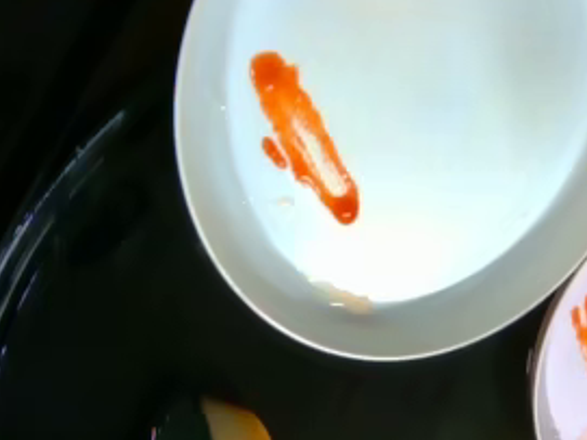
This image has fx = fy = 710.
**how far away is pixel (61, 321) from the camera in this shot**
approx. 244 mm

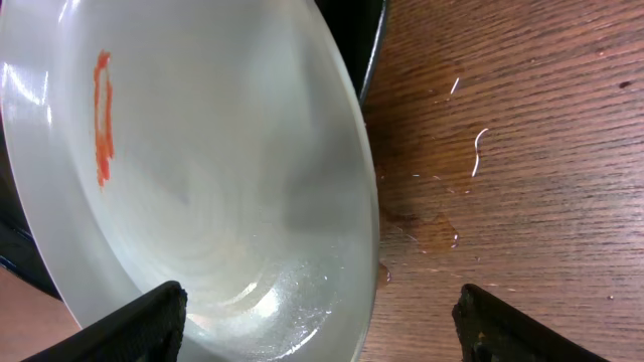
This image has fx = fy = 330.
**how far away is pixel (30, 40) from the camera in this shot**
approx. 134 mm

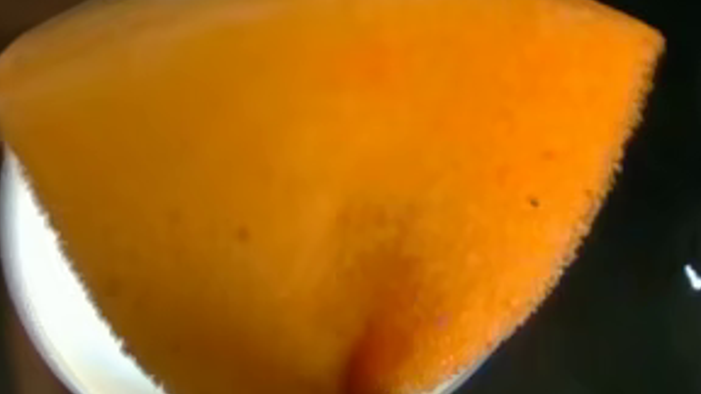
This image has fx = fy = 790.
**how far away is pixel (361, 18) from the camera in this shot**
approx. 72 mm

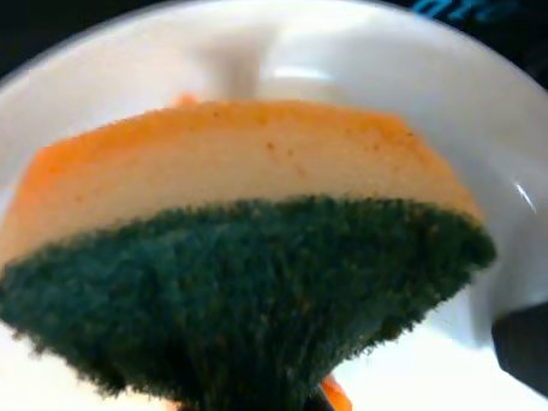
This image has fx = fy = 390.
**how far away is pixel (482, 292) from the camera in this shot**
approx. 115 mm

